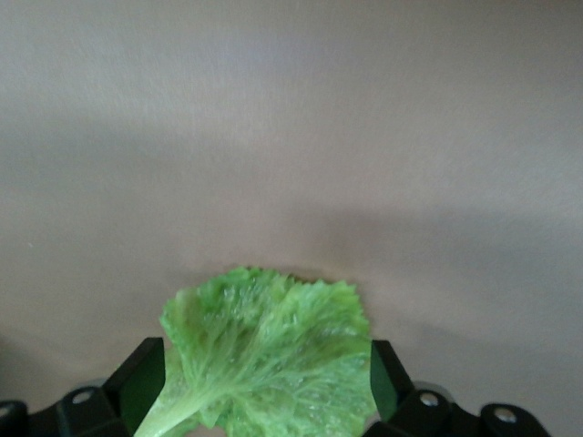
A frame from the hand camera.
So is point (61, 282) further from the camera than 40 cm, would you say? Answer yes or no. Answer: No
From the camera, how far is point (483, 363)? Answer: About 19 cm
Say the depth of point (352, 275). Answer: About 19 cm
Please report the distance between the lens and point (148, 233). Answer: About 19 cm
